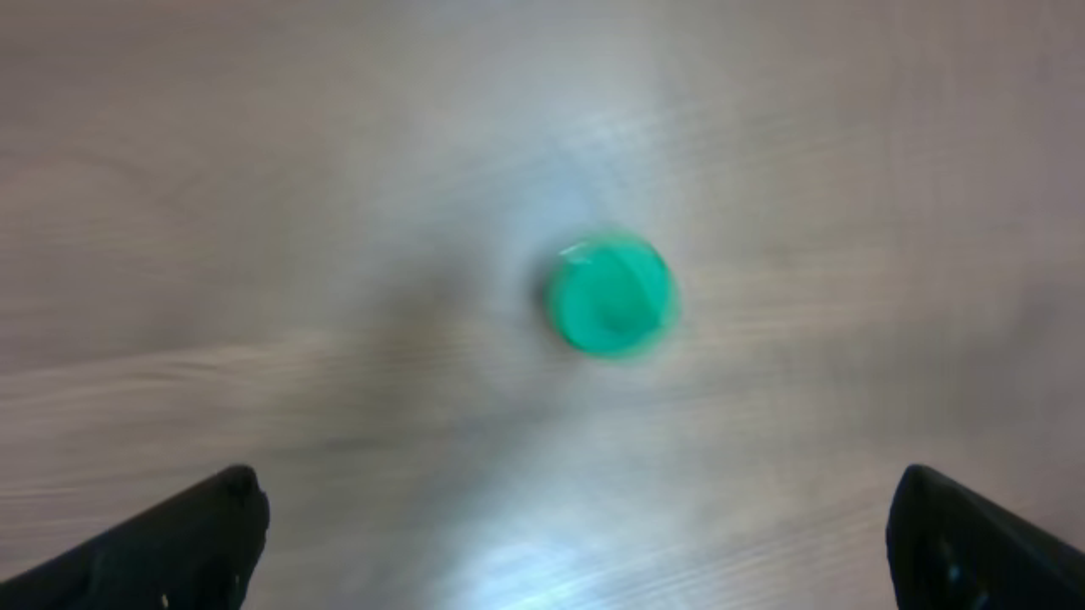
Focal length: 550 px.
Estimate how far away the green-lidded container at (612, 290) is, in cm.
29.9
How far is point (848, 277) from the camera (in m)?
0.40
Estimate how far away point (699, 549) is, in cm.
39.3
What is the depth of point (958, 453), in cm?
40.7
